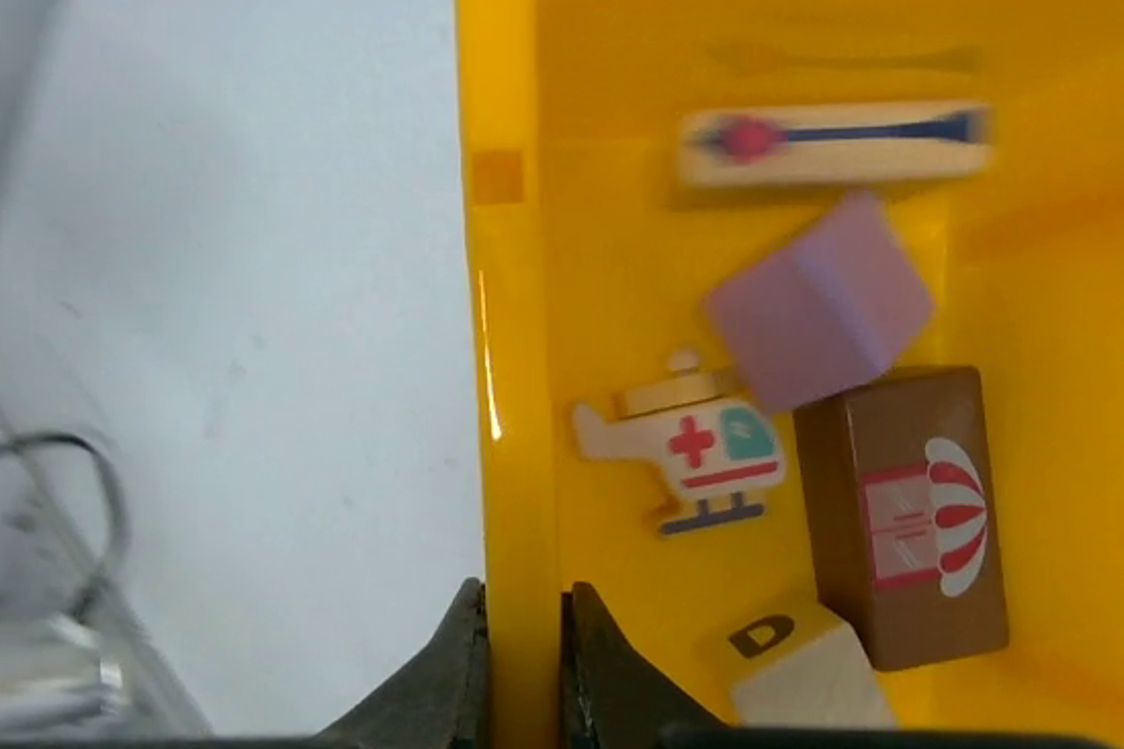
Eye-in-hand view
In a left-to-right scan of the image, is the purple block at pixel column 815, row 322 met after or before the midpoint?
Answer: After
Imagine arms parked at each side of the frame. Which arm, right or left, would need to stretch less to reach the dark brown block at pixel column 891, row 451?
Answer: Right
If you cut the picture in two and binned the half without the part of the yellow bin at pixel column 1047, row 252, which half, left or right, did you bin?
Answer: Left
